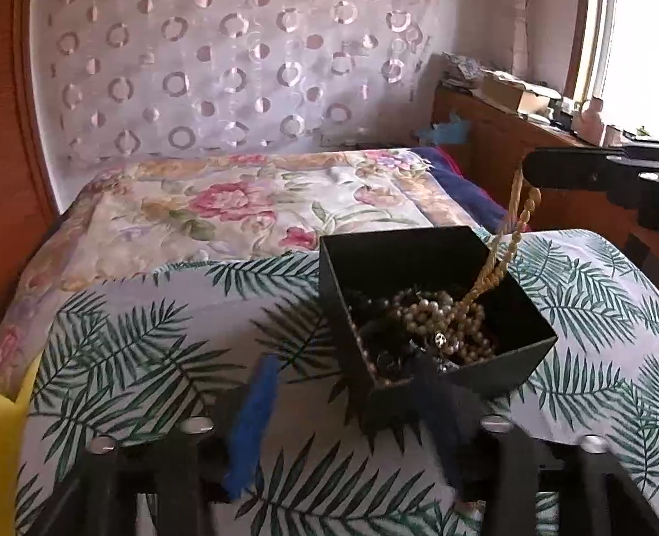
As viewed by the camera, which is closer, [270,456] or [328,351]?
[270,456]

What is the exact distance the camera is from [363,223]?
926 millimetres

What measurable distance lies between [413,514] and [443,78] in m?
2.35

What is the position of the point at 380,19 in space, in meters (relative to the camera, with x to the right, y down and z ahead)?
(0.276, -1.444, 1.583)

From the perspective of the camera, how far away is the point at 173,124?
1.67 m

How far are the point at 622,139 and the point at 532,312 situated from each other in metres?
1.60

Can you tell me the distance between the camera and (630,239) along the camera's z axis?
36.74 inches

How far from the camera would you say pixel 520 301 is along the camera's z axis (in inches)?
8.22

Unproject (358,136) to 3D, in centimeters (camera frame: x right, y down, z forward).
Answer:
(17.6, -82.4, 202.8)

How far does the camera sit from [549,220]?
4.377 ft

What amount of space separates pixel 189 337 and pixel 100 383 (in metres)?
0.08

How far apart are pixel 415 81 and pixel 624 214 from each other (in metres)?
1.48

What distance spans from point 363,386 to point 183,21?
77.25 inches

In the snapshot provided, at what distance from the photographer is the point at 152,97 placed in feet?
5.03

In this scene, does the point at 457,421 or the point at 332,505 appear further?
the point at 332,505

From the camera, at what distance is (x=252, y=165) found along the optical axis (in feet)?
3.97

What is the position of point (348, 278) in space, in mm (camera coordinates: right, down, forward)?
(14, 8, 259)

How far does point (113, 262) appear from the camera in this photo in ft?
2.27

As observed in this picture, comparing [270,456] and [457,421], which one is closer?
[457,421]

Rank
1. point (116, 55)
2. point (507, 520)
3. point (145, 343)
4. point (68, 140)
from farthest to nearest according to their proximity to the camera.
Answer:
point (68, 140) → point (116, 55) → point (145, 343) → point (507, 520)

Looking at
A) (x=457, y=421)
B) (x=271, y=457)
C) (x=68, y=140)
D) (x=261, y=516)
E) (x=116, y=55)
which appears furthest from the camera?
(x=68, y=140)

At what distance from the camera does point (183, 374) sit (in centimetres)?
21.2

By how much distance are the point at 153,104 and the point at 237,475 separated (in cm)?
202.2
